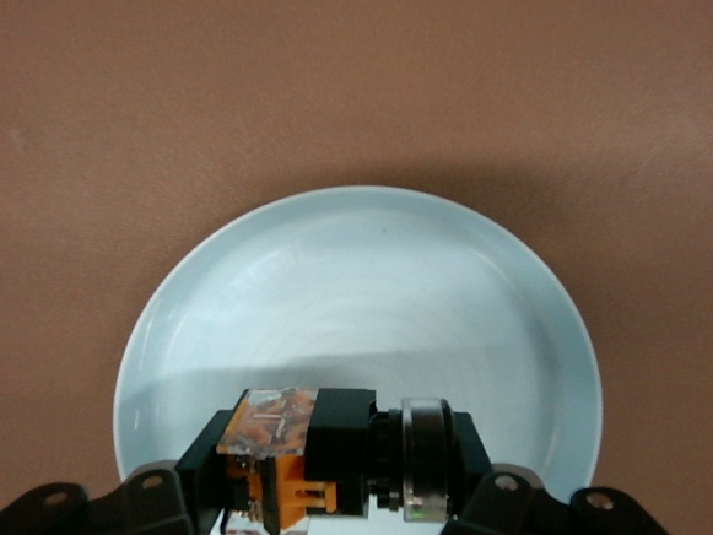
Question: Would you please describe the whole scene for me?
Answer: A pale dish rests on a plain brown surface, seen from above. In front of it, black gripper parts reach in from the bottom edge, with a mechanical-looking assembly of black, orange, clear and silvery parts between them.

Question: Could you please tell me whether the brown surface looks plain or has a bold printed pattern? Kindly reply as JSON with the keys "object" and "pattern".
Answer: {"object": "brown surface", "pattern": "plain"}

Question: distance from camera to the surface at (187, 237)? Roughly is fine.
Answer: ~19 cm

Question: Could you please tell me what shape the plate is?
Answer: Round, with a curved rim.

